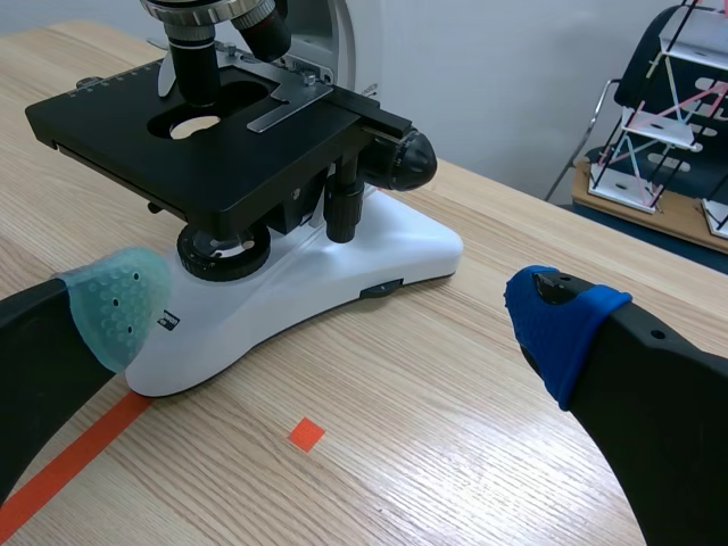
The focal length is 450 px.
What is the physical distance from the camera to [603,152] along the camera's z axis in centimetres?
117.6

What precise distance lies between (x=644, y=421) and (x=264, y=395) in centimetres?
29.7

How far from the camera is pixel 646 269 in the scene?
0.491 meters

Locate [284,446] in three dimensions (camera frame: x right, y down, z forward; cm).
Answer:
(-6.1, 12.4, 31.2)

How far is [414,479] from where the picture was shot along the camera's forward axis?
307 mm

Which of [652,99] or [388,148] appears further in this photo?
[652,99]

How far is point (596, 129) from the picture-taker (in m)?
1.360

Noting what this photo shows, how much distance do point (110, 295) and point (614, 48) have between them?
150.5cm

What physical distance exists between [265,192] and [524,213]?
1.324 feet

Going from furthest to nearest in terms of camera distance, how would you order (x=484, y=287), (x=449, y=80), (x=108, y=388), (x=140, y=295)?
(x=449, y=80), (x=484, y=287), (x=108, y=388), (x=140, y=295)

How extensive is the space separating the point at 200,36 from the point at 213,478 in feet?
0.865

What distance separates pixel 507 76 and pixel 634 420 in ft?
4.675

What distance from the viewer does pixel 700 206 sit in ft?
3.764

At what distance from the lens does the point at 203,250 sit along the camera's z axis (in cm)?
30.9

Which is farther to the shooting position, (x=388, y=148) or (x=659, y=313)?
(x=659, y=313)

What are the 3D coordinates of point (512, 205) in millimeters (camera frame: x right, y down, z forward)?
(173, -80, 546)

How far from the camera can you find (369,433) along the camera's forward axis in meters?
0.326

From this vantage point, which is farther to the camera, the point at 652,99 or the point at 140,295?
the point at 652,99

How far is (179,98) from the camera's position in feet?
0.822

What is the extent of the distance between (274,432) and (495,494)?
161 millimetres

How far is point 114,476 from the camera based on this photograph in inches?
11.21

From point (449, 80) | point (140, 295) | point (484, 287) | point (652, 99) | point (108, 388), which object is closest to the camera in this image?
point (140, 295)

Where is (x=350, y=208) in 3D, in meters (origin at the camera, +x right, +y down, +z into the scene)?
(-0.014, -0.043, 0.308)
